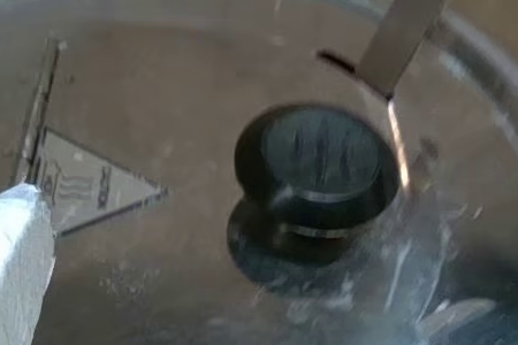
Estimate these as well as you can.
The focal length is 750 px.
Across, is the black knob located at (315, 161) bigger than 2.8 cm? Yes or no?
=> Yes.
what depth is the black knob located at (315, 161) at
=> Depth: 19.5 cm.
